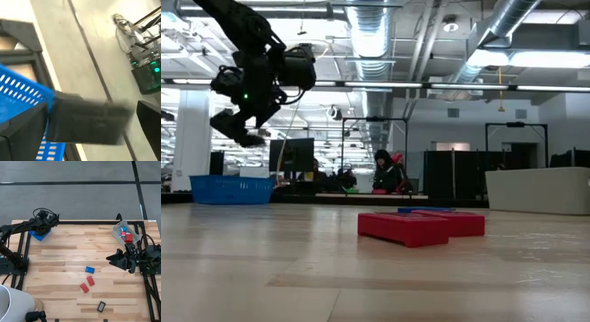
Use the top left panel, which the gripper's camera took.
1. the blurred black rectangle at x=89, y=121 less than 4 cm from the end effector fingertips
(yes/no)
Yes
